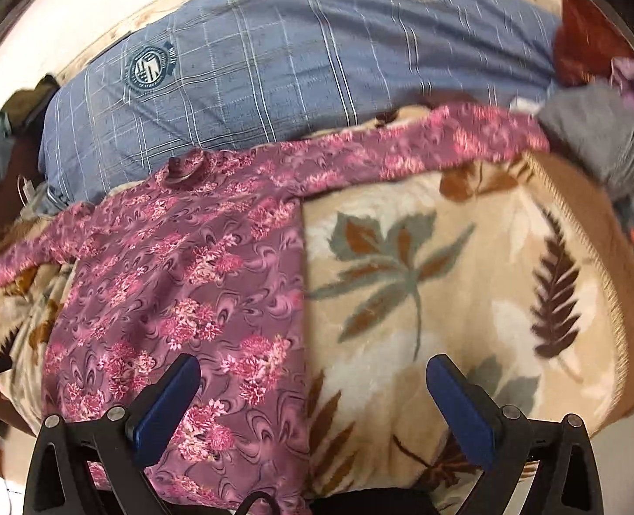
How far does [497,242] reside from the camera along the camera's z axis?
21.2 cm

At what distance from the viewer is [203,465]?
134 millimetres

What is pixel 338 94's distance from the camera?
1.317ft

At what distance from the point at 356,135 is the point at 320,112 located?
82 millimetres

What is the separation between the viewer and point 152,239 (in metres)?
0.315

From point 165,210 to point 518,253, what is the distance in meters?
0.459

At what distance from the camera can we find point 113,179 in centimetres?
45.6

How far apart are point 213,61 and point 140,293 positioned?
0.428 m

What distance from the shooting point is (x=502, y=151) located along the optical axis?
30.1cm

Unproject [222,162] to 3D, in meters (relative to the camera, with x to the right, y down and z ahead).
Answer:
(-0.163, -0.166, 0.426)

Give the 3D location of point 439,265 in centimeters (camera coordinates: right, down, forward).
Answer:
(10.6, 0.6, 21.6)

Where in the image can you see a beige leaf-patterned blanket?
(439, 292)

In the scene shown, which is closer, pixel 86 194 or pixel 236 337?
pixel 236 337

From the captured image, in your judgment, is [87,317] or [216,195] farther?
[216,195]

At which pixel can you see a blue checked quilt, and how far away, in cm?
(285, 74), 39.0 cm

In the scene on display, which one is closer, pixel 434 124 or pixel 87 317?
pixel 87 317

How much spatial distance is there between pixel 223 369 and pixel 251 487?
0.304 feet

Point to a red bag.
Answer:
(586, 33)

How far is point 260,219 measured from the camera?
0.294 m

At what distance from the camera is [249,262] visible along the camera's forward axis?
250 mm
